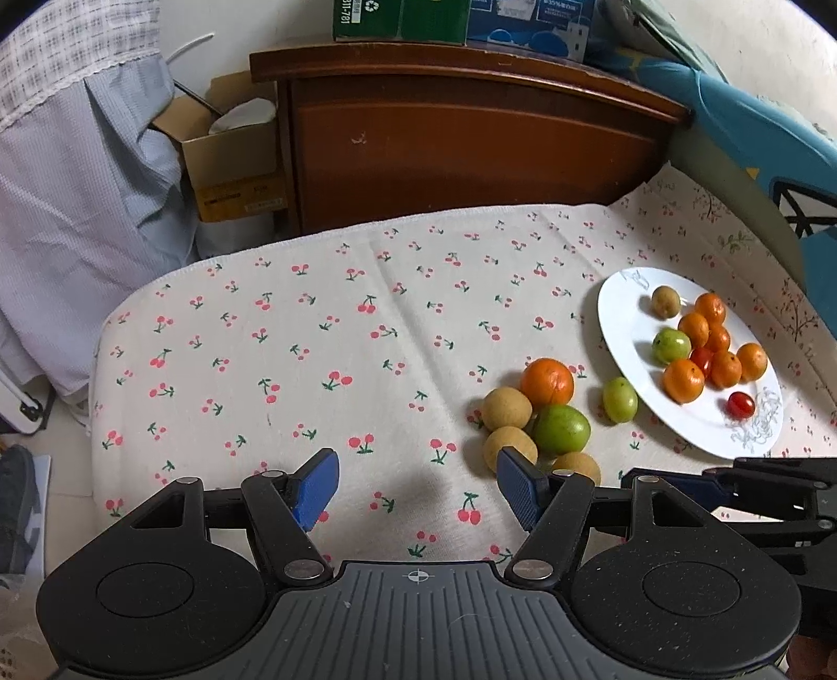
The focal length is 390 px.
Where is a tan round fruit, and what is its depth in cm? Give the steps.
Pixel: (504, 407)
Opposite edges: (481, 409), (531, 406)
Size in the image = sqrt((531 - 481)^2 + (409 - 406)^2) = 50 px
True size: about 2.8 cm
Distance from the camera = focal length * true size / size in the image = 390 * 2.8 / 50 = 21.8 cm
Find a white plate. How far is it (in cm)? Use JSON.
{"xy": [629, 322], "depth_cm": 28.7}
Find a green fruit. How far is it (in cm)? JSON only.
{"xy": [562, 428], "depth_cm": 19.7}
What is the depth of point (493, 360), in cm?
25.5
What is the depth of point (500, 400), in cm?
21.2
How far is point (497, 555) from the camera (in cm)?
17.4
